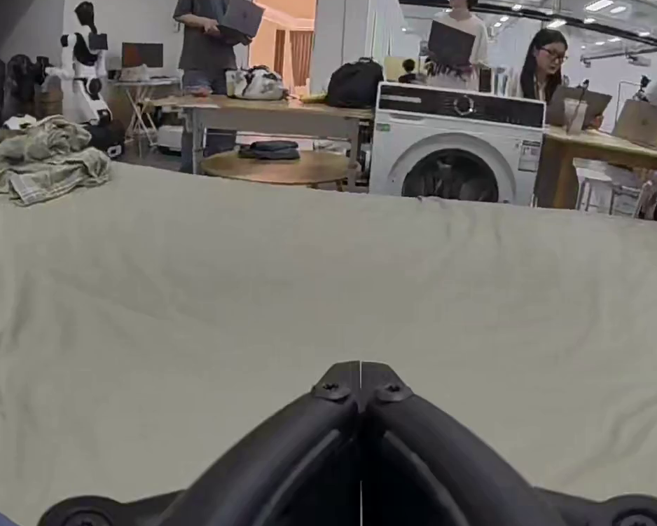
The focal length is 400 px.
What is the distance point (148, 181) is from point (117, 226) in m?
0.319

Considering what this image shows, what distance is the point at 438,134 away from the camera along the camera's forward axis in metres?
1.234

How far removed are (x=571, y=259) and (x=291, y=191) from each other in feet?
2.122

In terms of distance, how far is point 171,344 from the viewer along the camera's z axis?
1.306 ft

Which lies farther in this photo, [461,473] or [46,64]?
[46,64]

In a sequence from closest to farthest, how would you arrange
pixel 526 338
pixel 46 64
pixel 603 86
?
pixel 526 338 < pixel 46 64 < pixel 603 86

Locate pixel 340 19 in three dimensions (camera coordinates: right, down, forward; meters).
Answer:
(0.129, -3.681, 5.299)

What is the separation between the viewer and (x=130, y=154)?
369.6 cm

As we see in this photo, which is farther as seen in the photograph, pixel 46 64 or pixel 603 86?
pixel 603 86

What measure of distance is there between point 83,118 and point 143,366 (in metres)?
4.038

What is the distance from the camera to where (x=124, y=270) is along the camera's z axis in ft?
1.719

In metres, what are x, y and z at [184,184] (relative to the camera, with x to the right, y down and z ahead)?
(-0.364, -0.185, 0.947)

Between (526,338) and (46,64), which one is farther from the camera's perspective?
(46,64)

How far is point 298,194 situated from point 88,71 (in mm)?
3433

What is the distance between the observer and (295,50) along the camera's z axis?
6.086 m

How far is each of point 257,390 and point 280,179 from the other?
4.428 ft

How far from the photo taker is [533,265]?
2.000 feet

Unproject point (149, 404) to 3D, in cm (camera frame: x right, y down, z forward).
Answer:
(-15.7, 12.8, 32.1)

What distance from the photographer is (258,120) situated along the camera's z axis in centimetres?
155.5

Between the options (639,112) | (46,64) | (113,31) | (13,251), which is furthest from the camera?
(113,31)

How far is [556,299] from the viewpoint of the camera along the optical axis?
19.94 inches

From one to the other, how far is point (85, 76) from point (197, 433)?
394.1cm

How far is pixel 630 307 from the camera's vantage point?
476 millimetres
